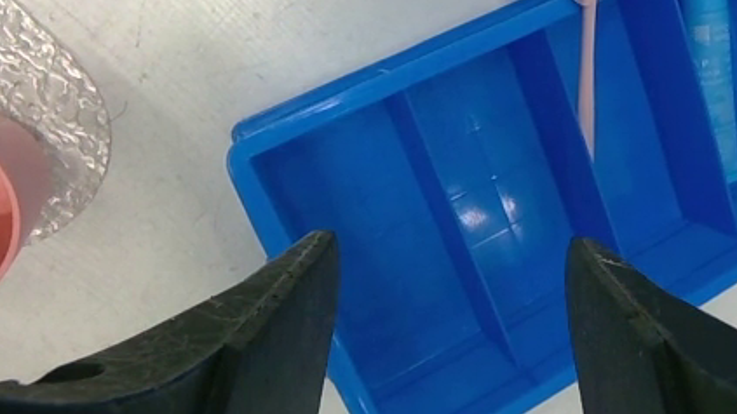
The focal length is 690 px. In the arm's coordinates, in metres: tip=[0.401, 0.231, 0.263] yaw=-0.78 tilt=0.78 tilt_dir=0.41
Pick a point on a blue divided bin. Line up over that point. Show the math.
Blue divided bin: at (365, 167)
Spot straight below the gripper: (296, 124)
Offset right in the image ≈ 0.038 m
Offset up in the image ≈ -0.026 m
Image right, in the arm's axes = (cos(yaw), sin(yaw)) = (cos(-0.78), sin(-0.78)) = (0.711, -0.703)
Image up, in the arm's axes = (-sin(yaw), cos(yaw)) = (0.703, 0.711)
Move = offset right * image right + offset up * image up = 0.038 * (0.711, -0.703) + (-0.026) * (0.703, 0.711) = (0.009, -0.045) m
New position = tip + move = (0.401, 0.231) + (0.009, -0.045) = (0.410, 0.186) m
Length of the move = sqrt(0.009^2 + (-0.045)^2) = 0.046 m
Lined up before moving (within 0.02 m)? 0.046 >= 0.02, so no
